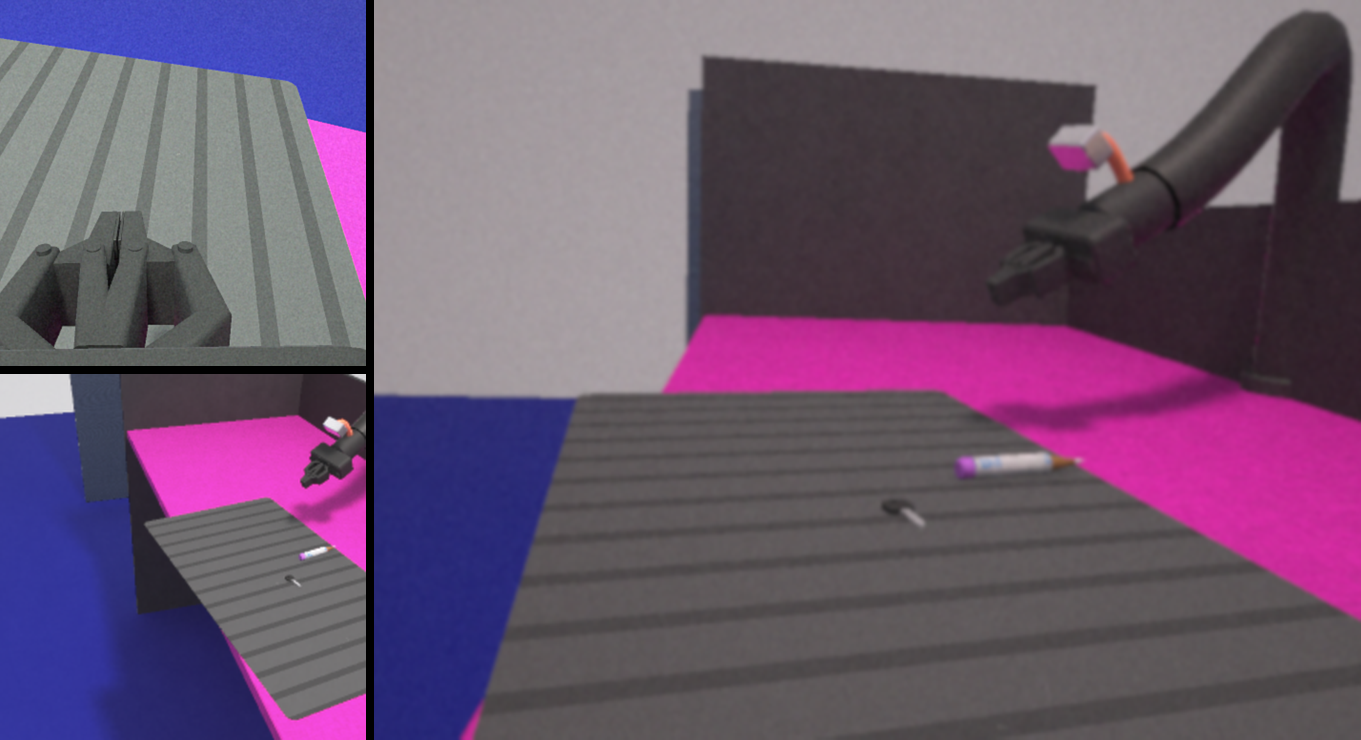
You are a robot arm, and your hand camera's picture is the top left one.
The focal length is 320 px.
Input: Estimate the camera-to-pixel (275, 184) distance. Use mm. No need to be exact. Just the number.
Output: 334
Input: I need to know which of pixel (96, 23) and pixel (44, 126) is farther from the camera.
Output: pixel (96, 23)
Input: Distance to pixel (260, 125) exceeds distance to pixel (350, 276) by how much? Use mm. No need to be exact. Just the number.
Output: 108
